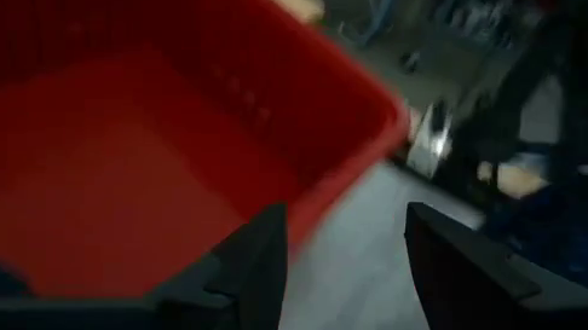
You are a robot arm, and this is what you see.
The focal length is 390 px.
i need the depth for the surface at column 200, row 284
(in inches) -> 2.5
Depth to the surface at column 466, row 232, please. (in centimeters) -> 8.4
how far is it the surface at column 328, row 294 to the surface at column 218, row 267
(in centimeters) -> 44.6
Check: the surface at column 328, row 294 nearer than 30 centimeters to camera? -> No.
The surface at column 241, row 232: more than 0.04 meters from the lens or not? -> Yes.
